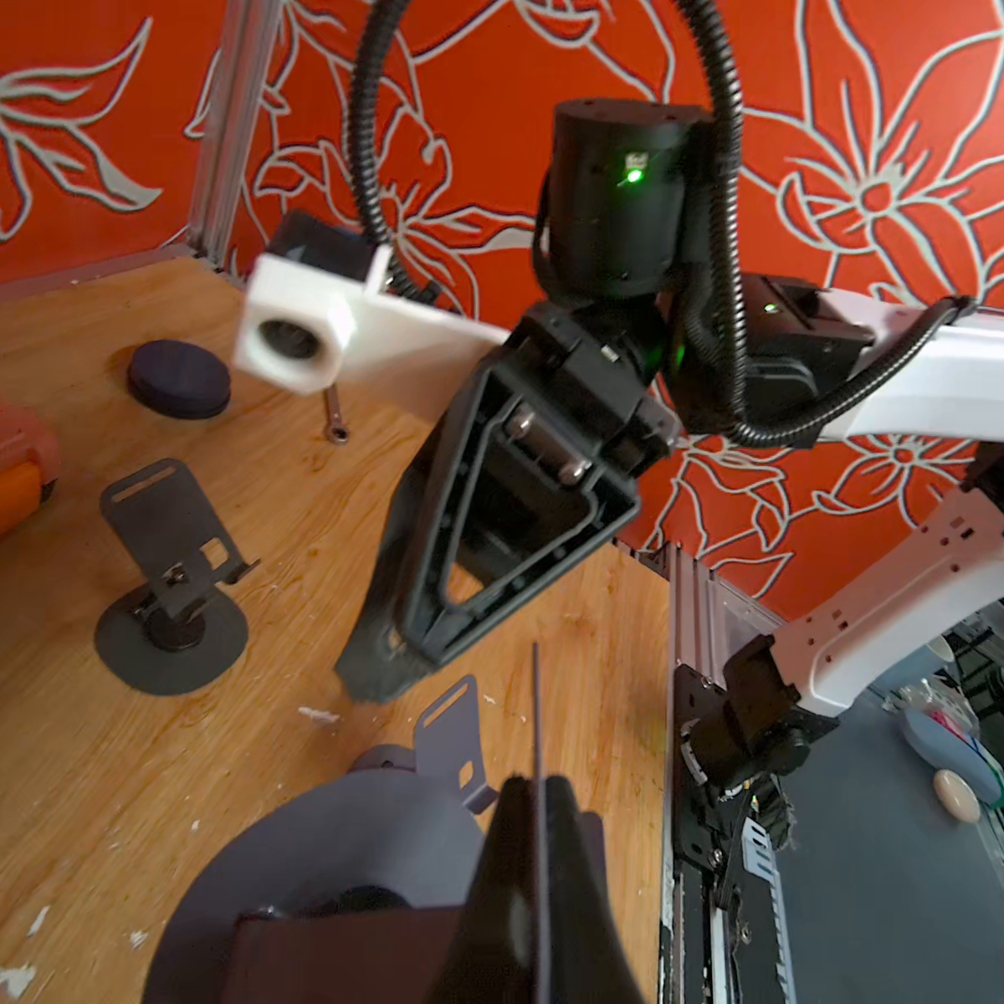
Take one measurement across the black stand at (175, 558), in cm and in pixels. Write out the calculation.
Physical size ≈ 14.0 cm
Edge pixels: (170, 694), (180, 462)
Size in pixels = √((180 - 170)² + (694 - 462)²) = 232 px
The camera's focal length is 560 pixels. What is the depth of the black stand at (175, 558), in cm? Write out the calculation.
Distance from the camera = focal length × physical size / size in pixels = 560 × 14.0 / 232 = 33.8 cm
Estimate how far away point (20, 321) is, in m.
0.486
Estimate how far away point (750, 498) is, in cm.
77.2
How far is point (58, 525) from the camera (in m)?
0.390
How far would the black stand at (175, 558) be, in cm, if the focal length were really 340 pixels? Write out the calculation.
Distance from the camera = focal length × physical size / size in pixels = 340 × 14.0 / 232 = 20.5 cm
